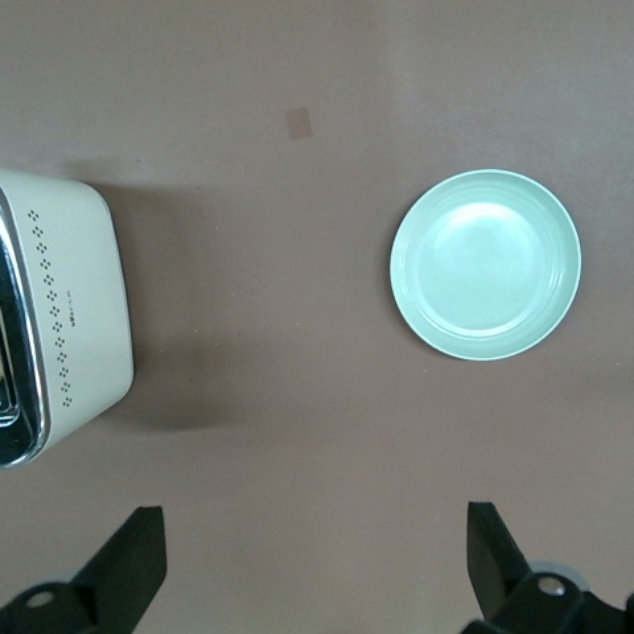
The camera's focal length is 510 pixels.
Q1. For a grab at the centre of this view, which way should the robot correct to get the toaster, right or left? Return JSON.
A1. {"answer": "left"}

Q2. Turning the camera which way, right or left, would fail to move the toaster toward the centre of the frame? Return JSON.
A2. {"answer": "right"}

